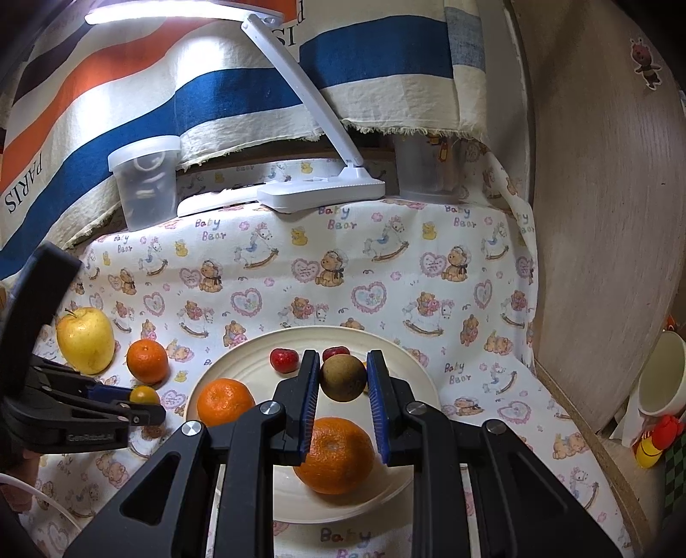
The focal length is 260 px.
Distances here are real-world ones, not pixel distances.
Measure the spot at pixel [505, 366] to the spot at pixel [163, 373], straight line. 38.4 cm
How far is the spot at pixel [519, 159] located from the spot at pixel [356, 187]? 21.7 cm
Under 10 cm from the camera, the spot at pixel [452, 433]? yes
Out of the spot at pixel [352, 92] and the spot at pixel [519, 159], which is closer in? the spot at pixel [352, 92]
